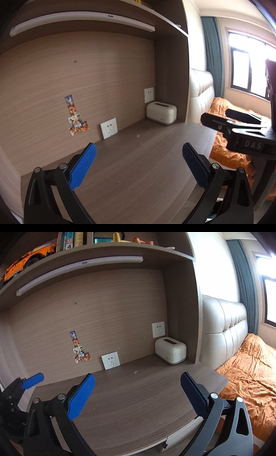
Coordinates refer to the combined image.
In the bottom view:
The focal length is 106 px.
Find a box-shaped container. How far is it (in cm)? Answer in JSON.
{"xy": [170, 350], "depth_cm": 48.0}
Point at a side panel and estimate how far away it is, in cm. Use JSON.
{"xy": [181, 314], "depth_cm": 48.2}
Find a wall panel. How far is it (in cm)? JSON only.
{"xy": [103, 309], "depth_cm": 44.7}
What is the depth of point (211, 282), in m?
0.661
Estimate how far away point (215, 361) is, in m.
0.612
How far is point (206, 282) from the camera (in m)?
0.632
